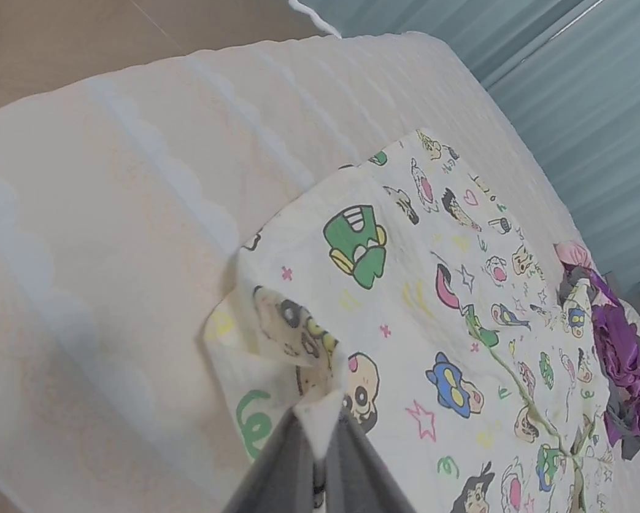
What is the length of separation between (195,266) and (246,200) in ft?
0.164

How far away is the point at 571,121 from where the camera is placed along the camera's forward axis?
3.946ft

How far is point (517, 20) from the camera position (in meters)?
1.081

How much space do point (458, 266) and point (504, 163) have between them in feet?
1.690

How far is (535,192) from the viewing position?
30.06 inches

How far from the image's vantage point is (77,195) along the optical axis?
0.365 feet

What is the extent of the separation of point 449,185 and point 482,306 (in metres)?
0.152

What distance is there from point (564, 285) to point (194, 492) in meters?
0.667

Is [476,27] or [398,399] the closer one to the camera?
[398,399]

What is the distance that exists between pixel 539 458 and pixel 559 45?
1.632 metres

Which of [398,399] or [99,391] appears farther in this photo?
[398,399]

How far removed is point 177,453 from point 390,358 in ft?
0.396

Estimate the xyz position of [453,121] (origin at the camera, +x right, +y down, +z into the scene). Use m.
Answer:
(0.239, -0.240, 0.516)

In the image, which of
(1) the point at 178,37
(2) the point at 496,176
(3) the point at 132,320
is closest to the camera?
(3) the point at 132,320

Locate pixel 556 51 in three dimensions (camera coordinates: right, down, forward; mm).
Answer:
(1070, -908, 1061)

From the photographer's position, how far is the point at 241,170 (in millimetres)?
173

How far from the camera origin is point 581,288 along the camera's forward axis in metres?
0.454

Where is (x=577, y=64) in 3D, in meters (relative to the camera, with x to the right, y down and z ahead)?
(1.168, -0.854, 1.044)

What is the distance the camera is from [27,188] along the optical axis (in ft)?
0.324

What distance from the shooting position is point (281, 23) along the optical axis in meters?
1.290

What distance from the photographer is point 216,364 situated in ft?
0.384

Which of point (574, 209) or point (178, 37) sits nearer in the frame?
point (178, 37)

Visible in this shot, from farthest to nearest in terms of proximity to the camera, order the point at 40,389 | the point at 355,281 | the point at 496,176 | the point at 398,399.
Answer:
the point at 496,176 > the point at 355,281 > the point at 398,399 > the point at 40,389
